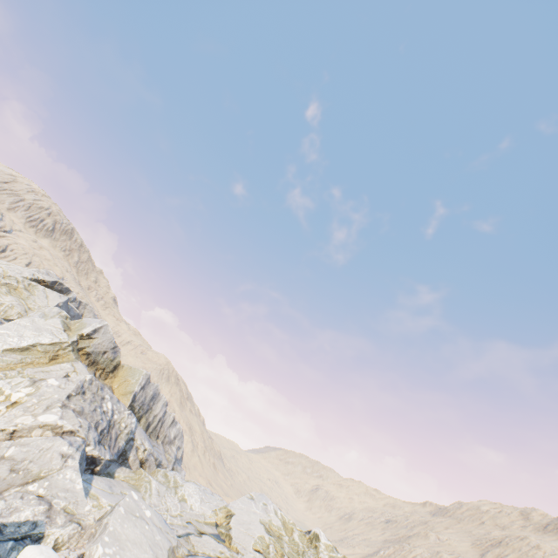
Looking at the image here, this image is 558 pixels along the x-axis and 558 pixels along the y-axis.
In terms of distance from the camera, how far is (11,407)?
13945mm

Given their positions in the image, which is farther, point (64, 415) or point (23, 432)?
point (64, 415)

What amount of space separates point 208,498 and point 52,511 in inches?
432

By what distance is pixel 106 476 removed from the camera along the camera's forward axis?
1775cm

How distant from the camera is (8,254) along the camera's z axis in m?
54.5

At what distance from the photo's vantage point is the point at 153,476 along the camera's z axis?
65.5ft

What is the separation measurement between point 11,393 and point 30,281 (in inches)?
854

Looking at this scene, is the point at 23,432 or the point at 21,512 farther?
the point at 23,432

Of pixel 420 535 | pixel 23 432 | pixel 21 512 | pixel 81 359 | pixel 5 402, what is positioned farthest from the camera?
pixel 420 535

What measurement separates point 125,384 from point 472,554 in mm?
84484

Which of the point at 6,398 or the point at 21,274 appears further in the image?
the point at 21,274

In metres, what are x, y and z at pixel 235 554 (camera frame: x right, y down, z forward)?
(-1.91, 12.19, 12.37)

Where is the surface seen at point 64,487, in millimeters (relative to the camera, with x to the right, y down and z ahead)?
(-8121, 7923, 10586)

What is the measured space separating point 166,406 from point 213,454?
4870 centimetres

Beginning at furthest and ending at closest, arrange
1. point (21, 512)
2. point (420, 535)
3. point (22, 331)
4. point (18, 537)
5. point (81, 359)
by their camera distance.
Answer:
point (420, 535), point (81, 359), point (22, 331), point (21, 512), point (18, 537)

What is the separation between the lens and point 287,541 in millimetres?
14711

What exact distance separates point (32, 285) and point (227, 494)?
5176 centimetres

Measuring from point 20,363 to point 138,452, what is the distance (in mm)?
10961

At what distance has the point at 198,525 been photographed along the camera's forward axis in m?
14.4

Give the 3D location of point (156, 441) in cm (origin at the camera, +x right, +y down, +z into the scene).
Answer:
(-1203, 1597, 2741)

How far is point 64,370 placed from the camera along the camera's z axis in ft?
68.7

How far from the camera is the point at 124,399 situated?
25.0 metres

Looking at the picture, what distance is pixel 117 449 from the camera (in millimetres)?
18906
